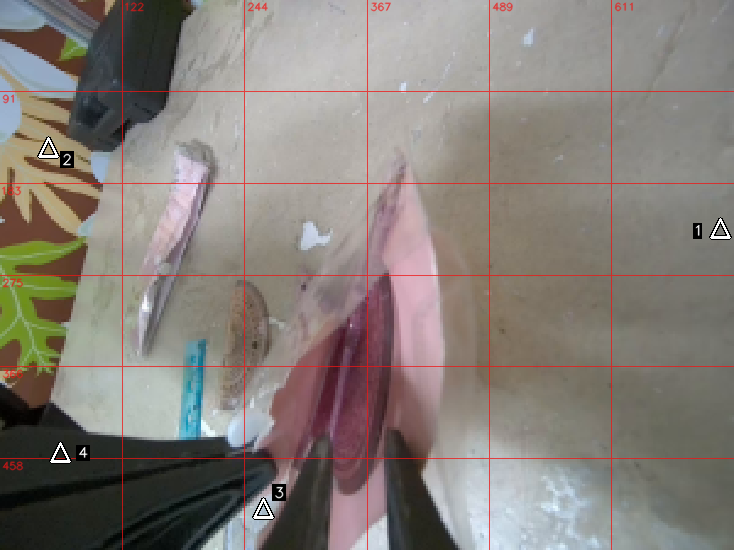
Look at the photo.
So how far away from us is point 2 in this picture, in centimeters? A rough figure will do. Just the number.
53

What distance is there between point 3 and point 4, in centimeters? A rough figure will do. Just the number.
16

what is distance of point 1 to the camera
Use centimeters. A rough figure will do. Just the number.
11

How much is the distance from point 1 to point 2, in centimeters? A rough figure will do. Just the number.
83

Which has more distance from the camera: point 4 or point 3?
point 3

